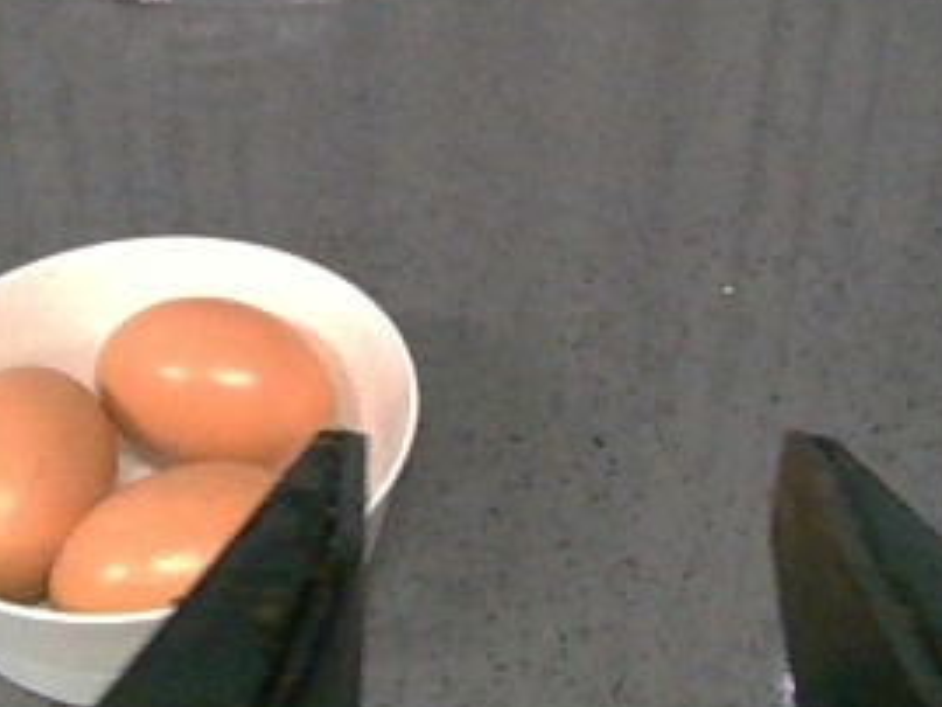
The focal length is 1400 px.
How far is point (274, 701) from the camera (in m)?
0.07
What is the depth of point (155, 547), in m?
0.27
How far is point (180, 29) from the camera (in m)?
0.56
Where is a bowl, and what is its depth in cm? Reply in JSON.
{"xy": [54, 309], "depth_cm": 34.1}
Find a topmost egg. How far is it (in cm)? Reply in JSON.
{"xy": [208, 379], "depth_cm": 32.3}
